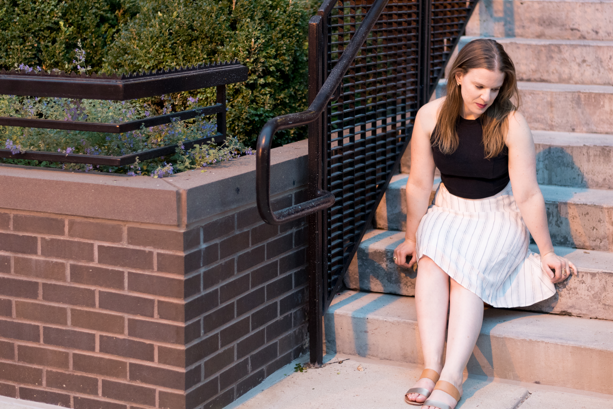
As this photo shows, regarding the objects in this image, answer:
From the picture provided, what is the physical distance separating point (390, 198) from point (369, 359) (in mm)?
834

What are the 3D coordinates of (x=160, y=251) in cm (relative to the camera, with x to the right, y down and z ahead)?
(-50, 16, 303)

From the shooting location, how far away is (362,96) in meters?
4.02

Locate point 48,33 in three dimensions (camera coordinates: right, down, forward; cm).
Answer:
(-156, -104, 528)

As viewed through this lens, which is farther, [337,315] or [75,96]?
[337,315]

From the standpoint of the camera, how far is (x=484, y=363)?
3470mm

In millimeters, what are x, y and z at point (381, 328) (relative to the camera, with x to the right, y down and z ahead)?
(316, 523, 3645)

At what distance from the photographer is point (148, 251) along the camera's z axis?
305 centimetres

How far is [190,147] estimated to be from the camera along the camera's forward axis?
3407 mm

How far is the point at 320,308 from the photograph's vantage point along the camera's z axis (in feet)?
12.1

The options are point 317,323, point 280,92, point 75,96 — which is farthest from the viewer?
point 280,92

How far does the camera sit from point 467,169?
349cm

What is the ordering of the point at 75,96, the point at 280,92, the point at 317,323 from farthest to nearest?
1. the point at 280,92
2. the point at 317,323
3. the point at 75,96

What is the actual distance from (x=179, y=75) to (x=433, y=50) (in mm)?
1815

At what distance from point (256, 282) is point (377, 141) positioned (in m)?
1.03

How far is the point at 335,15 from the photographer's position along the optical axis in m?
3.75

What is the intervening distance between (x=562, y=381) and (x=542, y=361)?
106 mm

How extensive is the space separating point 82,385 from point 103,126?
982 mm

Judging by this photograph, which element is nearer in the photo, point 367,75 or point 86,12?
point 367,75

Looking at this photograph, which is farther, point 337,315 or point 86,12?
point 86,12

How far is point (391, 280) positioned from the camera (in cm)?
389

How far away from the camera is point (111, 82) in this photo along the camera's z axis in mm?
3049

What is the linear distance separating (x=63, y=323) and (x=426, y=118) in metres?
1.64
